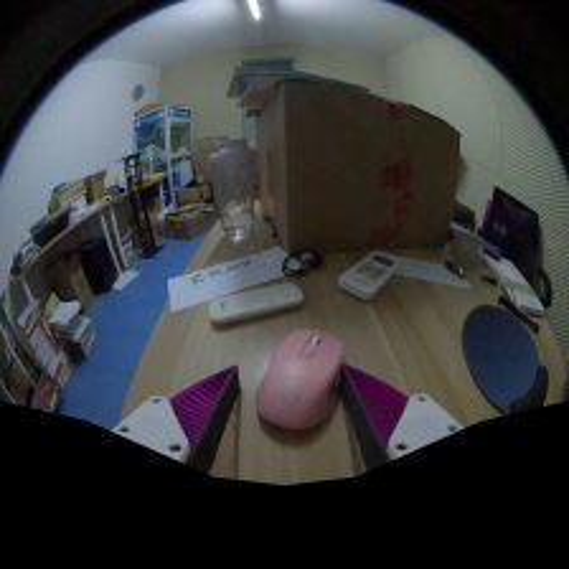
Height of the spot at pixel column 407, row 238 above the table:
2.4 cm.
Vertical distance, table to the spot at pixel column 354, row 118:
25.0 cm.
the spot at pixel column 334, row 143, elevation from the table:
20.1 cm.
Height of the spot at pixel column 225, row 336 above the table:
0.0 cm.
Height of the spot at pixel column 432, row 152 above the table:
22.3 cm.
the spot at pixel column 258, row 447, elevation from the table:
0.0 cm.
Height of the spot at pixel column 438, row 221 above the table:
6.9 cm.
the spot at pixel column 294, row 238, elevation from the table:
3.6 cm.
